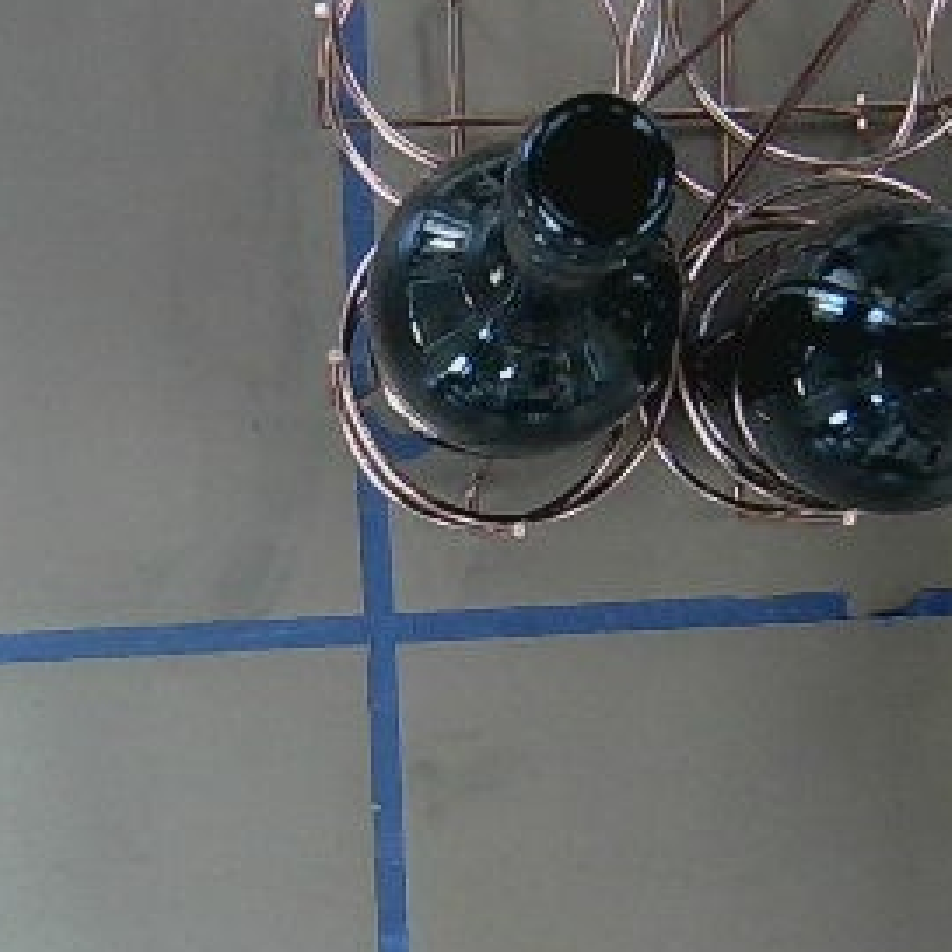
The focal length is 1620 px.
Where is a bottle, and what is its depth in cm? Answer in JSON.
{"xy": [530, 274], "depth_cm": 30.5}
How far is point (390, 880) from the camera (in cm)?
53.4
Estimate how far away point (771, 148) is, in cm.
51.8
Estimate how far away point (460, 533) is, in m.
0.528
